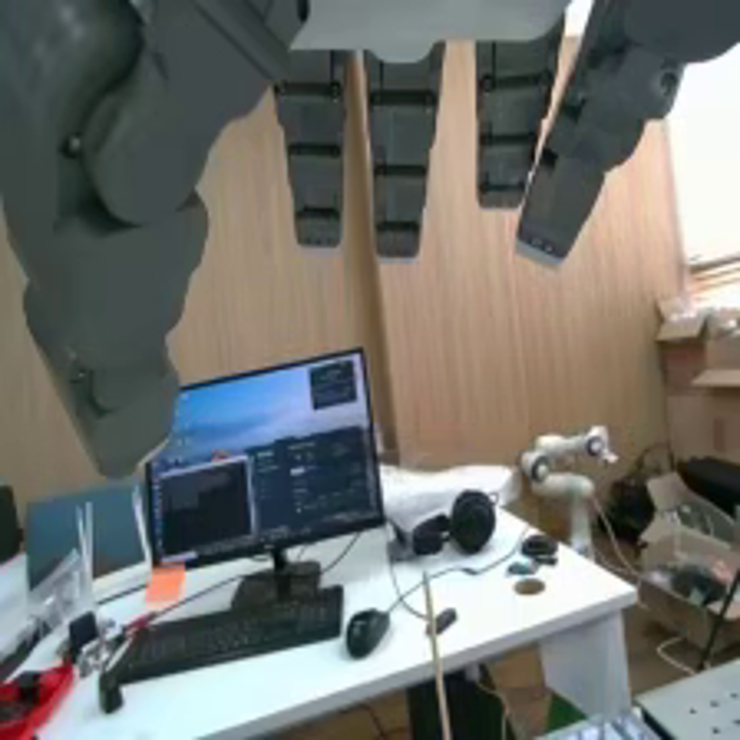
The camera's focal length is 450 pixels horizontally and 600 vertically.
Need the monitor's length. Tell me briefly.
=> around 0.534 m
